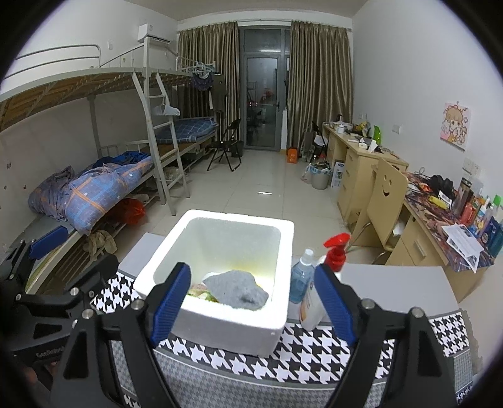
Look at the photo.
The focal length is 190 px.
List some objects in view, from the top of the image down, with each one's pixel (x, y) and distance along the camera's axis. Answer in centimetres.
- blue plaid quilt: [189, 130], 287.6 cm
- black folding chair: [226, 146], 285.9 cm
- black folding chair: [318, 150], 277.3 cm
- white styrofoam box: [338, 169], 224.6 cm
- gray trash bin: [320, 181], 232.4 cm
- wooden desk: [355, 190], 156.8 cm
- wooden chair: [384, 209], 92.9 cm
- red plastic bag: [128, 211], 153.8 cm
- white styrofoam box: [207, 242], 32.7 cm
- clear blue plastic bottle: [302, 272], 30.8 cm
- gray cloth: [236, 289], 25.4 cm
- white bottle with red pump: [312, 310], 26.0 cm

